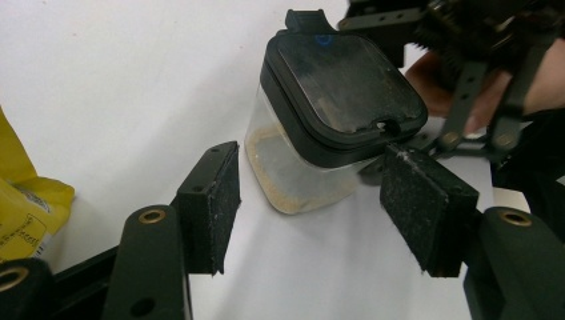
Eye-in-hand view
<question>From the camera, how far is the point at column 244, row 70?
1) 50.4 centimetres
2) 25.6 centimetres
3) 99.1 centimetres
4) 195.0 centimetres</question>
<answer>2</answer>
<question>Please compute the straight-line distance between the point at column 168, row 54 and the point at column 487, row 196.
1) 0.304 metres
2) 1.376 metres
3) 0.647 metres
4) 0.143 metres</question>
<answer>1</answer>
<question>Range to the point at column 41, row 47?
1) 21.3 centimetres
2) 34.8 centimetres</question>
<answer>1</answer>
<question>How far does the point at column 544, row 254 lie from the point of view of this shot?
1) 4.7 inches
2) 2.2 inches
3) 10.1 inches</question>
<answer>2</answer>
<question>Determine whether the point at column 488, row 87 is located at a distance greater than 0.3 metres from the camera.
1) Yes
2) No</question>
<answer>2</answer>
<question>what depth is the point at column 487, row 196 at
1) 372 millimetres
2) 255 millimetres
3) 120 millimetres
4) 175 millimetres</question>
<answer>2</answer>
